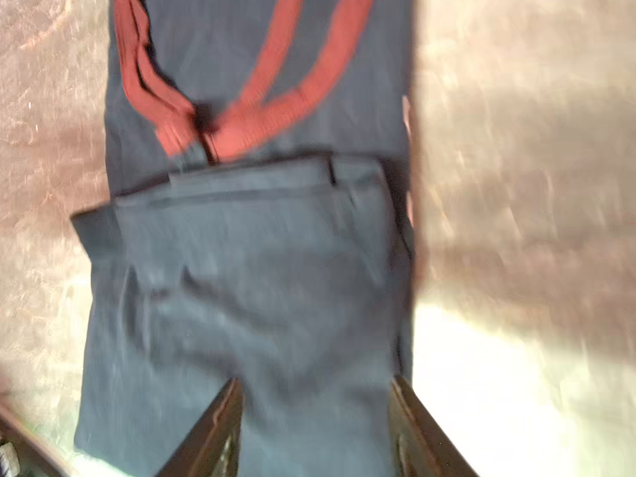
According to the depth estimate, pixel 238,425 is nine centimetres from the camera.
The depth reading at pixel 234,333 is seventeen centimetres.
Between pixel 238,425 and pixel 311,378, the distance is seven centimetres.
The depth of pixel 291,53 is seventeen centimetres.
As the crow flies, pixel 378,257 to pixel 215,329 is ten centimetres.
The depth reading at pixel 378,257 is fifteen centimetres.
